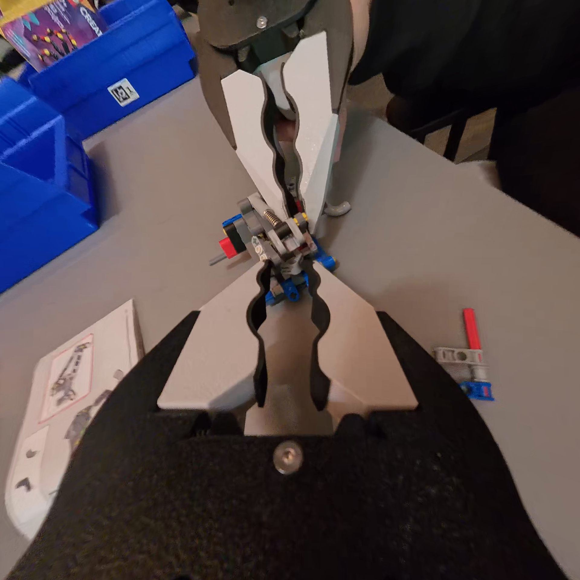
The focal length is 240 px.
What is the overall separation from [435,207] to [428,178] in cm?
2.9

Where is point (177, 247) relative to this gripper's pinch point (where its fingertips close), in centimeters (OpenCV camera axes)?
(-10.9, -2.6, 8.3)

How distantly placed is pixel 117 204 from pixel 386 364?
0.354 meters

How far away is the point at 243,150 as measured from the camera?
0.483 ft

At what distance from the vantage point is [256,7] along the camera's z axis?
0.429ft

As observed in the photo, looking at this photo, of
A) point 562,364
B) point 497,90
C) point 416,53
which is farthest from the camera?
point 497,90

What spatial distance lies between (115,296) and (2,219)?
12.9 cm

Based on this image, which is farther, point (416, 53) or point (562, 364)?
point (416, 53)

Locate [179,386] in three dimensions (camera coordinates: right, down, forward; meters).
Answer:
(-0.031, 0.027, 0.068)

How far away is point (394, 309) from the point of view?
15.4 cm

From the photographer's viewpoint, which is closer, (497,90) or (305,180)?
(305,180)

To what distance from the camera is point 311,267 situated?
0.419 ft

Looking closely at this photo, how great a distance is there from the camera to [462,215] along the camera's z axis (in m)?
0.167

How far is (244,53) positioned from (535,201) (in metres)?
0.219

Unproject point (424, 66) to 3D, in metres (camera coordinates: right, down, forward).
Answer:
(0.108, -0.180, 0.196)

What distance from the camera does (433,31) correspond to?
0.176 metres

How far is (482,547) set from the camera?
3.9 centimetres

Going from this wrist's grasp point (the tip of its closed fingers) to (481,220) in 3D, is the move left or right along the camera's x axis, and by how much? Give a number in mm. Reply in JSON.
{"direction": "right", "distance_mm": 127}

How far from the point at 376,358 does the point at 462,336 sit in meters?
0.092

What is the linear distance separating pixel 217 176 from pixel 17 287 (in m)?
0.268

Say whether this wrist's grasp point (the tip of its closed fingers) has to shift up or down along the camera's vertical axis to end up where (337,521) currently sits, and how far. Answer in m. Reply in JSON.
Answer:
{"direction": "down", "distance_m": 0.054}

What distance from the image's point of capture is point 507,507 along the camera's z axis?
0.047 meters

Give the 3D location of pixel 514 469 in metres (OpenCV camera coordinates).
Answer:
(0.101, 0.081, 0.109)

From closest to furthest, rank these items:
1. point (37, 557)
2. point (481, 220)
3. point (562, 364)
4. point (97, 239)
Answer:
point (37, 557) < point (562, 364) < point (481, 220) < point (97, 239)

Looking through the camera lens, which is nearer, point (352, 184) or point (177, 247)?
point (352, 184)

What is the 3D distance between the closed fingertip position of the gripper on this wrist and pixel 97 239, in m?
0.260

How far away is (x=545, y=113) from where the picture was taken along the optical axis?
0.182 meters
